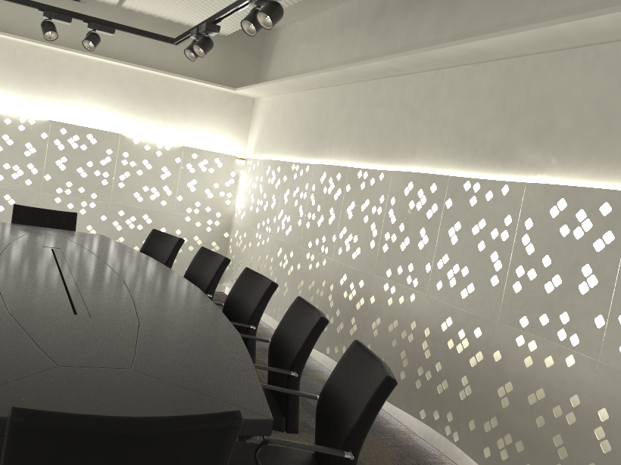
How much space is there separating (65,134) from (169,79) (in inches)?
43.9

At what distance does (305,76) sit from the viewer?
5006 millimetres

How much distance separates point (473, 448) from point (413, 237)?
1.22 metres

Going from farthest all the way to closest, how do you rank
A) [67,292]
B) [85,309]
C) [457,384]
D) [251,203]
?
[251,203], [457,384], [67,292], [85,309]

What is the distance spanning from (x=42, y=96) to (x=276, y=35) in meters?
2.22

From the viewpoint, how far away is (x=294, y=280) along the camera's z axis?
205 inches

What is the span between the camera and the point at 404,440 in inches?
137

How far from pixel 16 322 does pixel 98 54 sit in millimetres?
4755

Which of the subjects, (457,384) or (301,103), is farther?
(301,103)

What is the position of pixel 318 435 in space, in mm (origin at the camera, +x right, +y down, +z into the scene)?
(25, 645, 2117)

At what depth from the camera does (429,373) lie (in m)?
3.57

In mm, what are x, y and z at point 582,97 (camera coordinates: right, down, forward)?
(1167, -581, 2855)

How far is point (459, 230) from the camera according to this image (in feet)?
11.2

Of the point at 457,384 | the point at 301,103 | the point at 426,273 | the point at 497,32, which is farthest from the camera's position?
the point at 301,103

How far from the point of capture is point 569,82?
294cm

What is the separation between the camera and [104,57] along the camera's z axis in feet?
20.0

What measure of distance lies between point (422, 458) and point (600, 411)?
101 centimetres

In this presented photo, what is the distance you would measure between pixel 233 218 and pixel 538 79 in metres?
4.14

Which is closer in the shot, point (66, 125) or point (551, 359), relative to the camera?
point (551, 359)

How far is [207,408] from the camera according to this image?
5.17 feet

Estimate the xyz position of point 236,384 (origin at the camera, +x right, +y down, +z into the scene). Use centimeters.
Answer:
(-20, 41, 180)

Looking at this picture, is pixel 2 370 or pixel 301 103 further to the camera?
pixel 301 103

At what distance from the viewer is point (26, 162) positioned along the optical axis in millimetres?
6021
